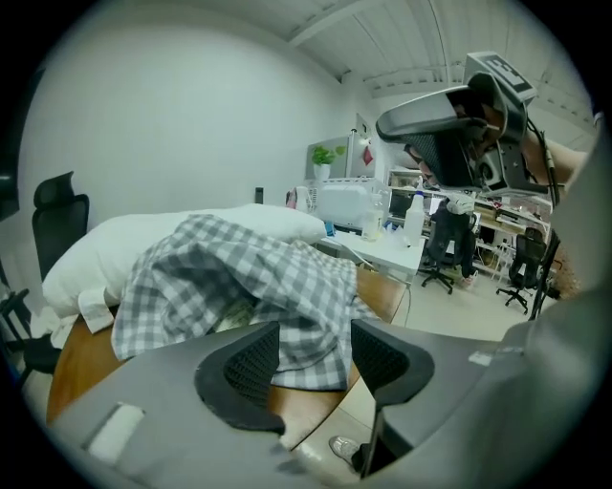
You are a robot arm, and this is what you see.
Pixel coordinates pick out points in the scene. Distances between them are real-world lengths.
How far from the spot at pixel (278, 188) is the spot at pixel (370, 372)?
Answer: 54.1in
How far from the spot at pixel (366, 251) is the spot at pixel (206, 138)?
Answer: 47.5in
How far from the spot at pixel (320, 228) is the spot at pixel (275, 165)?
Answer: 41.7in
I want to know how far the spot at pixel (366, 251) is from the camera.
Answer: 17.4in
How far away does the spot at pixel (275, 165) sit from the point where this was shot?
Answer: 46.0in
